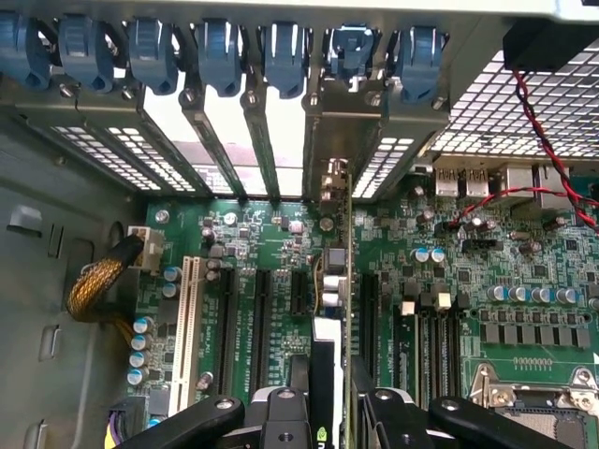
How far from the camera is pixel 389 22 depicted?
0.313 ft

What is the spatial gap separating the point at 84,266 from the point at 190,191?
68mm

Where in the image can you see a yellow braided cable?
(94,284)

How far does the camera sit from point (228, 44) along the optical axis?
10.1 centimetres

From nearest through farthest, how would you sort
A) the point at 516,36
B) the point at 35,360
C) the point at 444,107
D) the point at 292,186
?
the point at 516,36 < the point at 444,107 < the point at 35,360 < the point at 292,186

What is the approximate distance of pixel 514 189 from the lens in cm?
19.3

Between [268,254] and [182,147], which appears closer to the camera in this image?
[182,147]

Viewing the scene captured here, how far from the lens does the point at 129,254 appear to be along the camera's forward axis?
163mm

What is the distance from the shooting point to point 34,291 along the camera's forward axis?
144mm

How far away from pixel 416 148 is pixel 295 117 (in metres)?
0.05

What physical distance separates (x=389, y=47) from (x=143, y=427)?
0.22m

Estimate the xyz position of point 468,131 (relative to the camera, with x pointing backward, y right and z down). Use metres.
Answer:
(-0.170, 0.079, -0.045)

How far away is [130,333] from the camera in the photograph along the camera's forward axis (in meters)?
0.21

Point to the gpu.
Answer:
[325, 360]

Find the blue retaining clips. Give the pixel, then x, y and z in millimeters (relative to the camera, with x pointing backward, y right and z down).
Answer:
(281, 51), at (-101, -5, -49)

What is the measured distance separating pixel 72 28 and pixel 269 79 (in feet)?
0.18

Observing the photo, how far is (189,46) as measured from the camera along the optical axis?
4.33 inches

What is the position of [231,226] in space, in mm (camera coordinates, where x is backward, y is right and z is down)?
(-224, -41, -1)

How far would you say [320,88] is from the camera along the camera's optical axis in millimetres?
117

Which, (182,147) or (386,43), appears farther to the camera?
(182,147)
